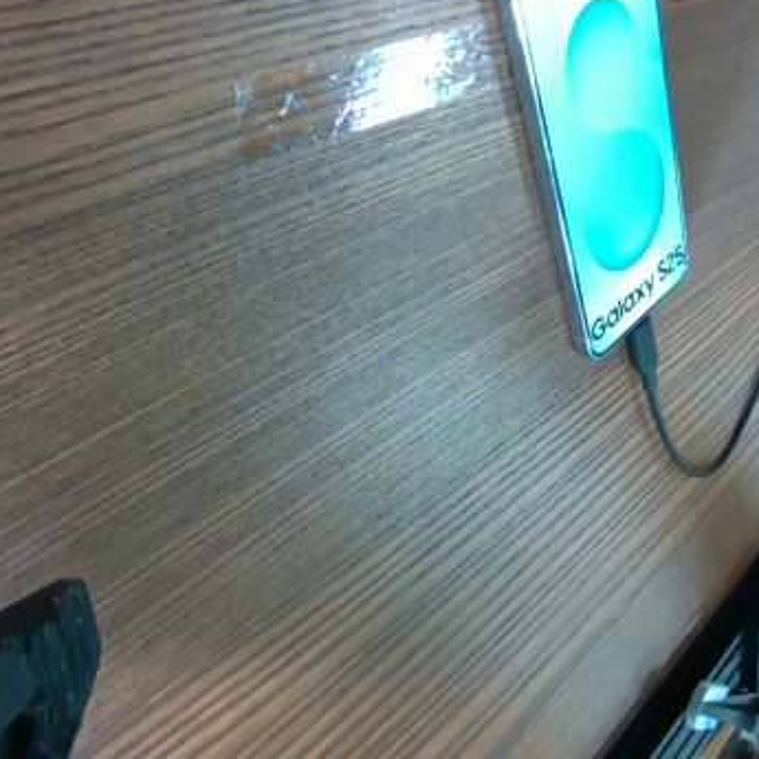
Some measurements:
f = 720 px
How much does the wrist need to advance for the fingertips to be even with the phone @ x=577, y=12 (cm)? 17.4 cm
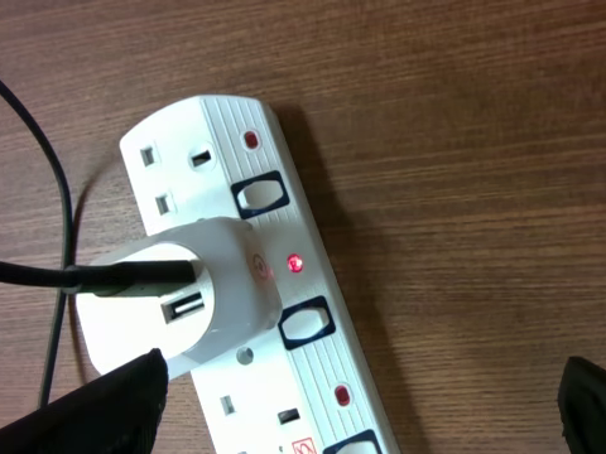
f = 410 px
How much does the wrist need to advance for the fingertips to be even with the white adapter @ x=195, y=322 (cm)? 3.1 cm
